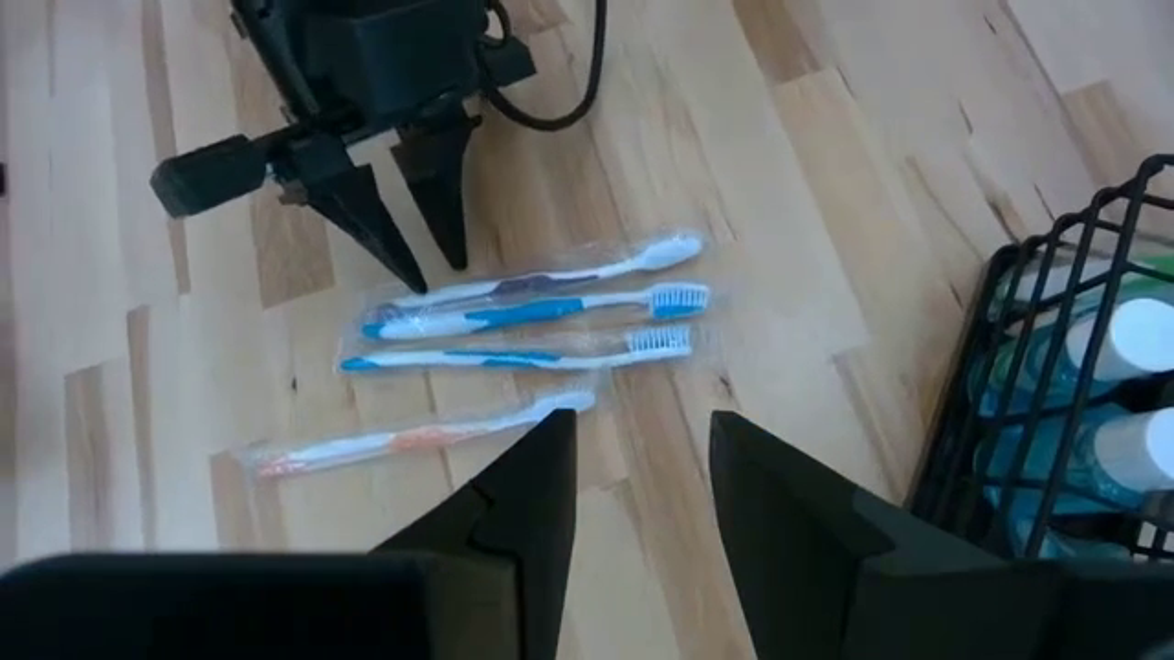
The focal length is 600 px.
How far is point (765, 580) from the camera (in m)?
0.079
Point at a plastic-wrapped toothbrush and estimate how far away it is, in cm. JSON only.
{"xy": [327, 455], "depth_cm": 31.6}
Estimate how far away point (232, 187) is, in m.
0.231
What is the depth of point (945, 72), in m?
0.311
